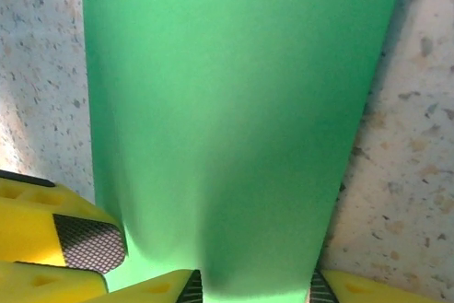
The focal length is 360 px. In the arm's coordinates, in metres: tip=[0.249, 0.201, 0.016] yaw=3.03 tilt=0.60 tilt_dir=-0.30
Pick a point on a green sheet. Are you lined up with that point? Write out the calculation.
Green sheet: pixel (234, 39)
Spot straight below the gripper: (270, 271)
Gap right in the image ≈ -0.009 m
Gap up in the image ≈ 0.060 m
Image right, in the arm's axes = (cos(yaw), sin(yaw)) = (cos(3.03), sin(3.03)) = (-0.994, 0.111)
Image up, in the arm's axes = (-sin(yaw), cos(yaw)) = (-0.111, -0.994)
Move = gap right × image right + gap up × image up = -0.009 × (-0.994, 0.111) + 0.060 × (-0.111, -0.994) = (0.002, -0.061) m
Goal = tip + move = (0.249, 0.201) + (0.002, -0.061) = (0.251, 0.140) m
Length of the move = √(0.002² + (-0.061)²) = 0.061 m
Lined up (within 0.02 m)? 0.061 ≥ 0.02, so no
